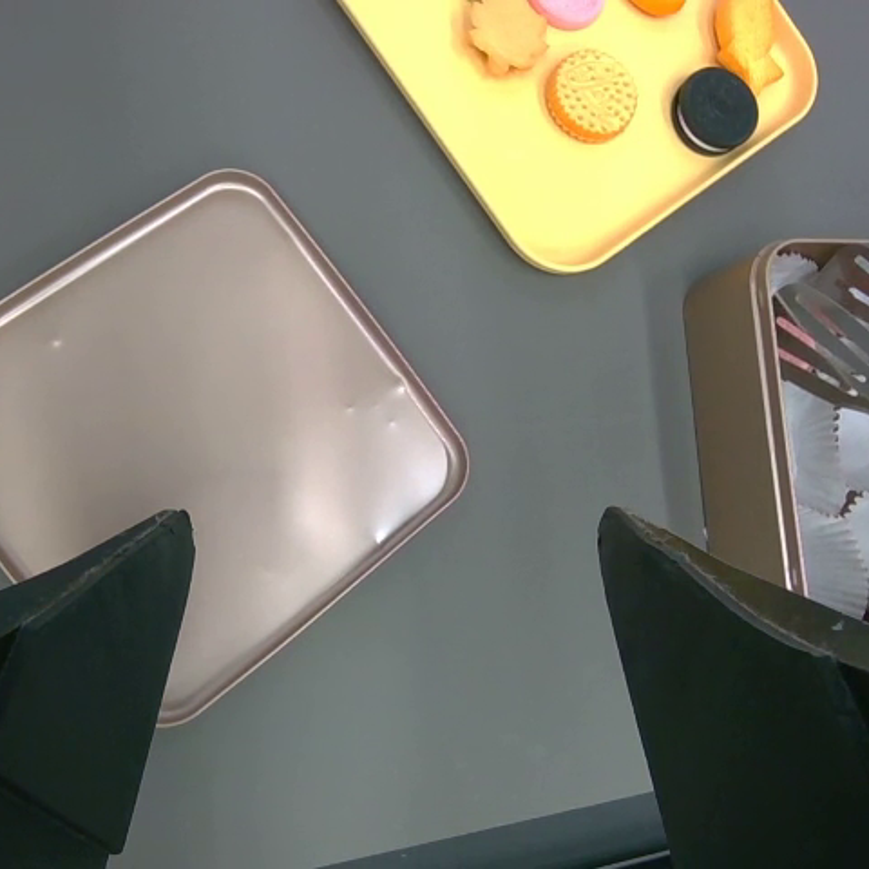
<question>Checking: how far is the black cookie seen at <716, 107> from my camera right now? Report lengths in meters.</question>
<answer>0.374 meters.</answer>
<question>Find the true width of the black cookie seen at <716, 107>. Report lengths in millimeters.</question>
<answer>46 millimeters.</answer>
